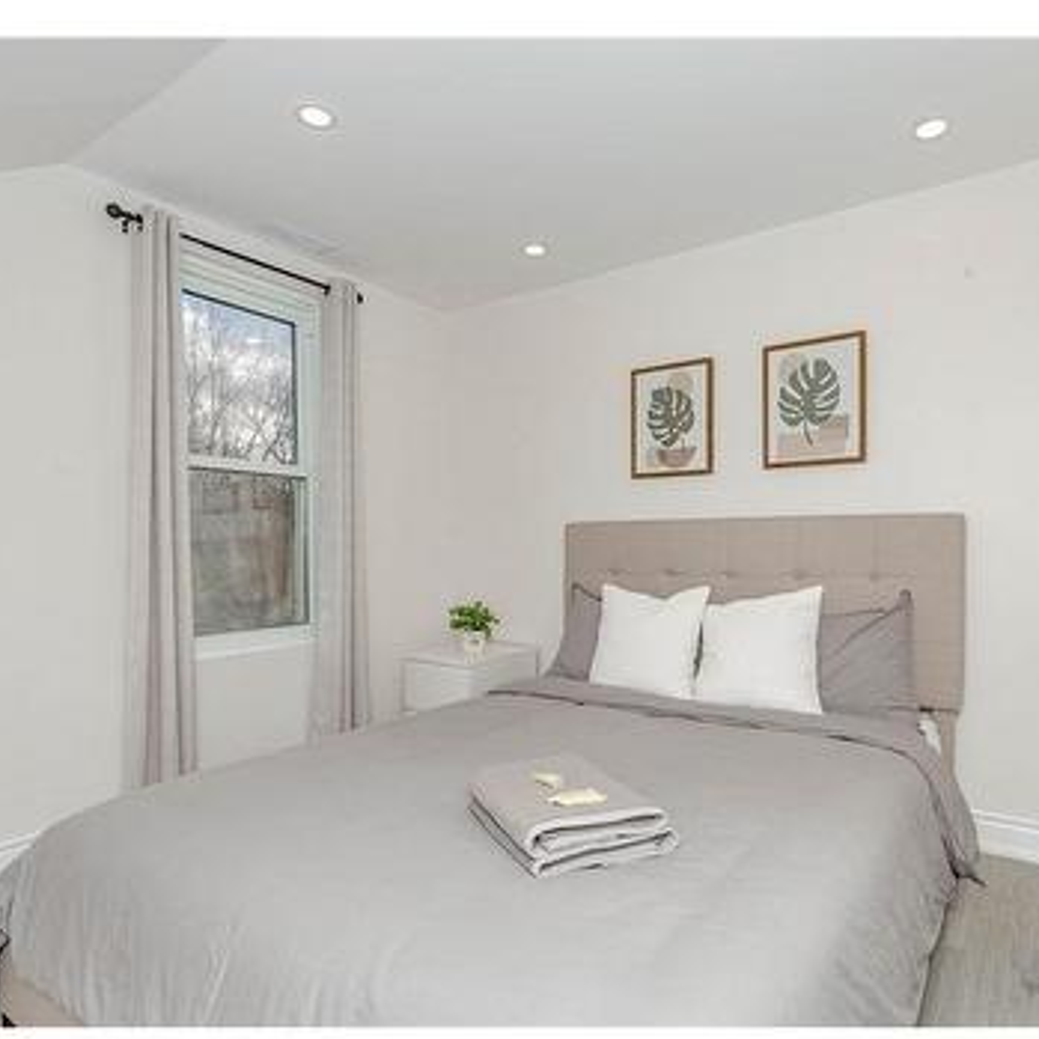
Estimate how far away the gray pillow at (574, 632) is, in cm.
297.5
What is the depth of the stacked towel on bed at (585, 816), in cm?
132.6
